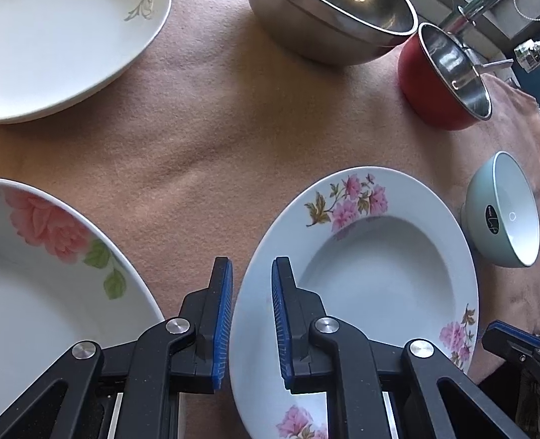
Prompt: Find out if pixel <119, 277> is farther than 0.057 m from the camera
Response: Yes

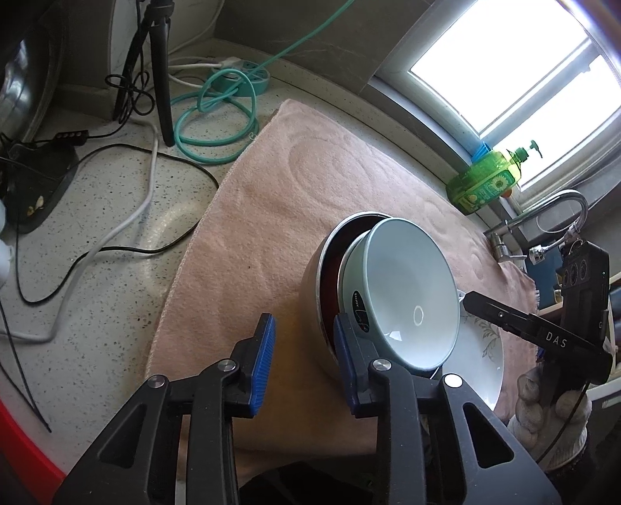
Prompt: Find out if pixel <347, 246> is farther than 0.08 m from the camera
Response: Yes

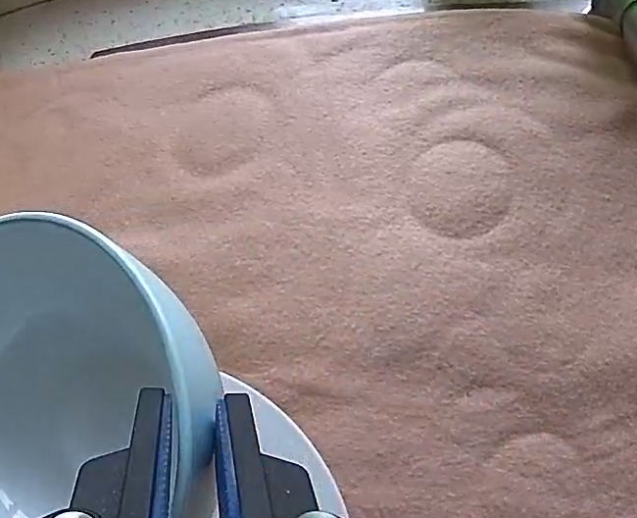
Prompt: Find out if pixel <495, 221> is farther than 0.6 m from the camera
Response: No

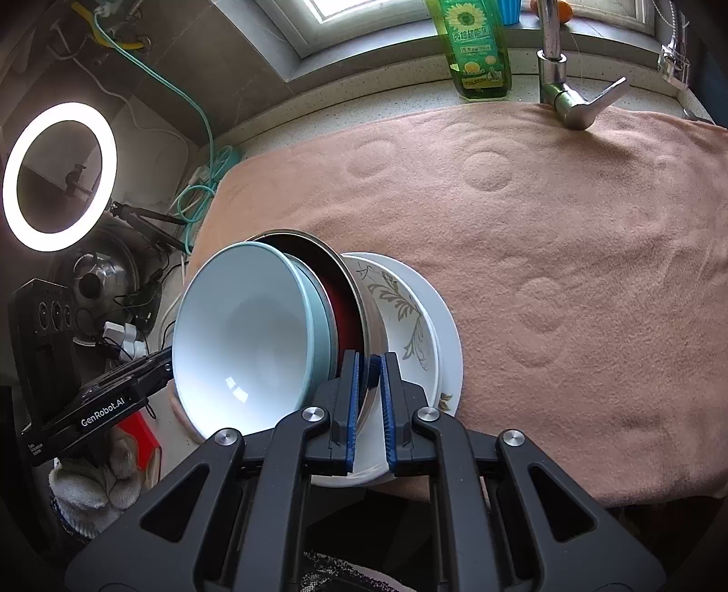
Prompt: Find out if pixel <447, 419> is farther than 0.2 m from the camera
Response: No

